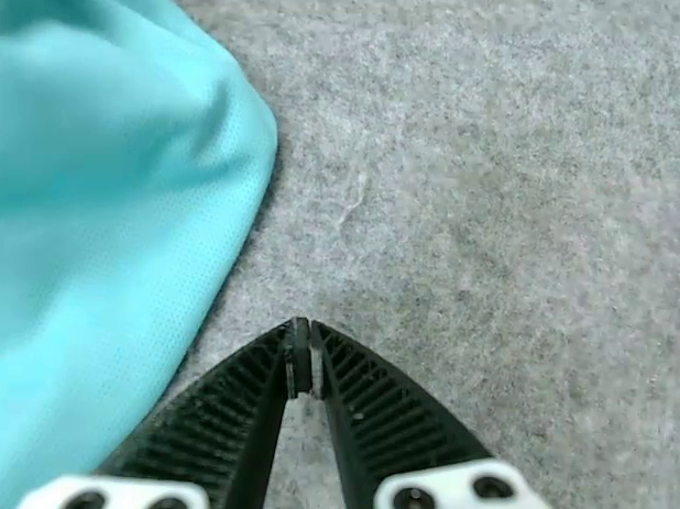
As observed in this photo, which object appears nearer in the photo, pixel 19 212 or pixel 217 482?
pixel 217 482

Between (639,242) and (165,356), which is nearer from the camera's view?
(165,356)

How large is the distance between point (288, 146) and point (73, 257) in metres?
0.076

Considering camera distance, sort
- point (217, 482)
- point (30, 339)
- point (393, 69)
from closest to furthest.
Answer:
point (217, 482) → point (30, 339) → point (393, 69)

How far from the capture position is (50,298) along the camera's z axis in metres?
0.147

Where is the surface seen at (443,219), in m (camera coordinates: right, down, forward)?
(0.037, -0.012, 0.177)

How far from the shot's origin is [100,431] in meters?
0.145

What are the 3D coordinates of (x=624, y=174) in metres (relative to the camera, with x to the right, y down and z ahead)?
(0.110, -0.031, 0.197)

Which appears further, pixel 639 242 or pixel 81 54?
pixel 639 242

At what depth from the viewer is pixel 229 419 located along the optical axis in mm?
93

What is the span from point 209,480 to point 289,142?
0.117 m

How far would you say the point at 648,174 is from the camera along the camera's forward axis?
19.9cm

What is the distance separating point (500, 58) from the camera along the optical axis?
7.56 inches

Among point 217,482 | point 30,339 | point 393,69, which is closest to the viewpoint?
point 217,482

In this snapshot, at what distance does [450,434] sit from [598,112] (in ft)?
0.531

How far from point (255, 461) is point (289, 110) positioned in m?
0.118

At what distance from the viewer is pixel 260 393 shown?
0.101 m

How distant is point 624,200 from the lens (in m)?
0.195

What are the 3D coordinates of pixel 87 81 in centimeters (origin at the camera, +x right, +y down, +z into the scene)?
(-7.4, -5.0, 14.5)

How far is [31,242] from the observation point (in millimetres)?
148

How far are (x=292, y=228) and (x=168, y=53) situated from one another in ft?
0.229

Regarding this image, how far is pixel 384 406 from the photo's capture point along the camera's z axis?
0.096 metres
